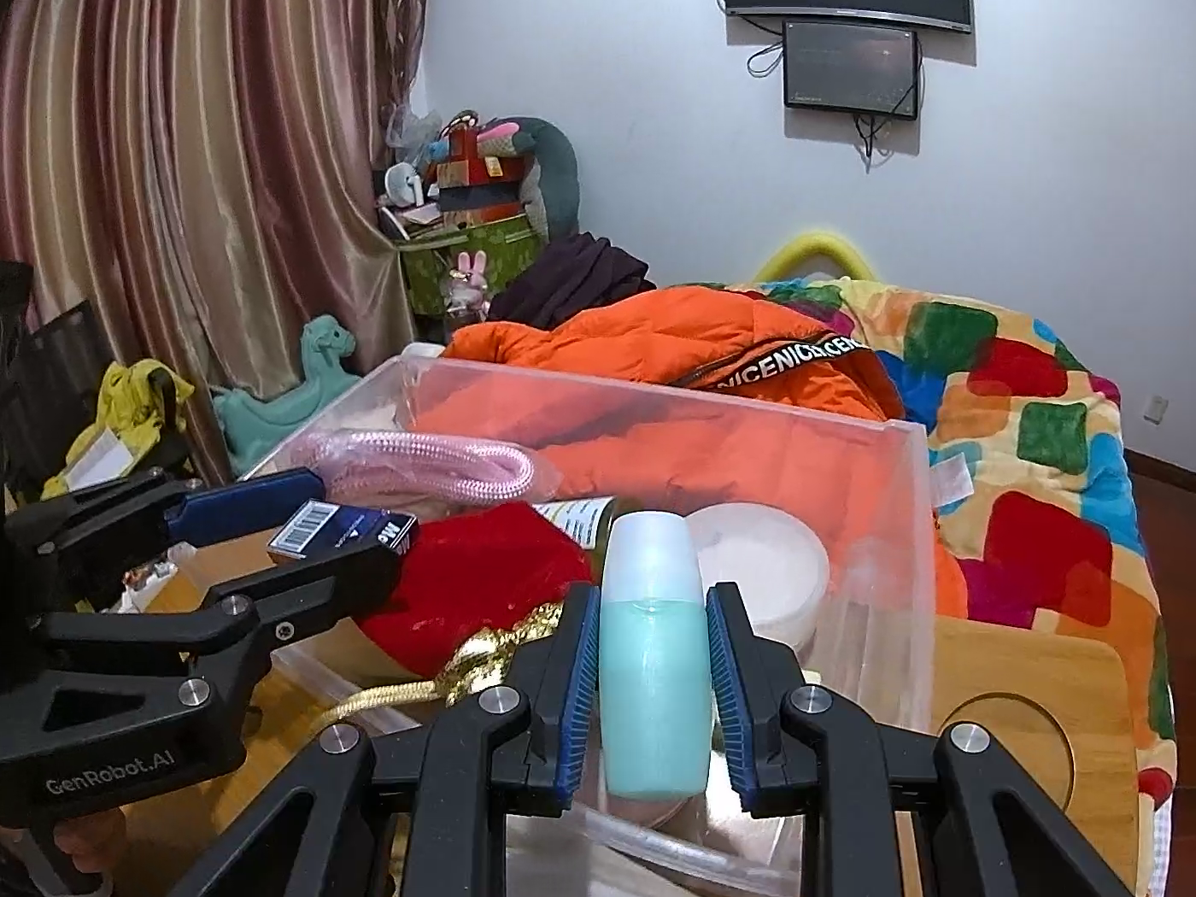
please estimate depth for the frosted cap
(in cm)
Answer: 12.1
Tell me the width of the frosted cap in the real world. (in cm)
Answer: 2.2
